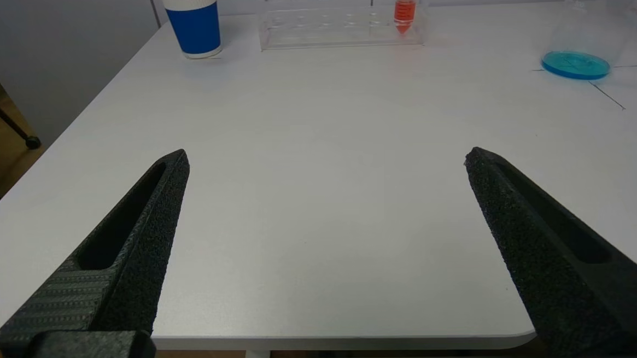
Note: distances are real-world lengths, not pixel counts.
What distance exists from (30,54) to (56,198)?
665 millimetres

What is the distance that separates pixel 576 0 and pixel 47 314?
50.4 cm

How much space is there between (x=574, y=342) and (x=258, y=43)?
0.544 metres

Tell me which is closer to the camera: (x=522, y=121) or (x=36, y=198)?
(x=36, y=198)

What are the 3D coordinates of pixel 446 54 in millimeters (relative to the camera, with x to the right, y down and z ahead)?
(174, -170, 483)

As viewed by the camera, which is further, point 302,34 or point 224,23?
point 224,23

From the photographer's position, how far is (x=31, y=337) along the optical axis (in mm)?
59

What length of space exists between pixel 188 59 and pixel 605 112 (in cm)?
51.2

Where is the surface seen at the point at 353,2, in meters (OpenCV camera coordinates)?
(0.060, -0.305, 0.602)

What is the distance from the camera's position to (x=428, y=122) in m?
0.364

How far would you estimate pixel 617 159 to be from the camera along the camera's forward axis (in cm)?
31.5

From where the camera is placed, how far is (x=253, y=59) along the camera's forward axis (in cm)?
49.3

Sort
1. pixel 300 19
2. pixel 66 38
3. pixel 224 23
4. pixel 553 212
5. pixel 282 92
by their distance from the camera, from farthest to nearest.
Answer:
pixel 66 38 > pixel 224 23 > pixel 300 19 > pixel 282 92 > pixel 553 212

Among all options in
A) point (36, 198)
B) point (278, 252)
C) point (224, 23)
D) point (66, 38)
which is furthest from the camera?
point (66, 38)

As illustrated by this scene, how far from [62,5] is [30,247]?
0.628 meters

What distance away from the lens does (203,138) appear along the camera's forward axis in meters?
0.357

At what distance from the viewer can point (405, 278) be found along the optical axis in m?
0.235

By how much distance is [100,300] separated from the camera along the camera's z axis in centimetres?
6.5

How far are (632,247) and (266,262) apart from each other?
0.250 meters

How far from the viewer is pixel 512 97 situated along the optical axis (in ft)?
1.295

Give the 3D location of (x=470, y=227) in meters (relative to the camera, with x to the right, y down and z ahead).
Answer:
(0.111, 0.036, 0.264)

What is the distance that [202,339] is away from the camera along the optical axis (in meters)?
0.210

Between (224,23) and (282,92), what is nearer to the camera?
(282,92)
